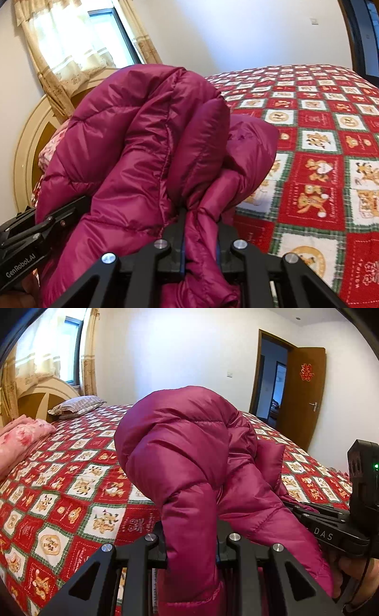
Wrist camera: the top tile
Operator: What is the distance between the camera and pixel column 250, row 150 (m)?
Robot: 0.129 m
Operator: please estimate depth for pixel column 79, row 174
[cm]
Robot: 13.1 cm
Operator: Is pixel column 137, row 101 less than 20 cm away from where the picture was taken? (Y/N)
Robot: Y
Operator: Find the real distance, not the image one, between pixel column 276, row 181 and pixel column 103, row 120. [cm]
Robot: 23.9 cm
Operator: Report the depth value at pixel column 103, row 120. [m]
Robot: 0.138 m
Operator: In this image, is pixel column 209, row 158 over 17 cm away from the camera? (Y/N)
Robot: N
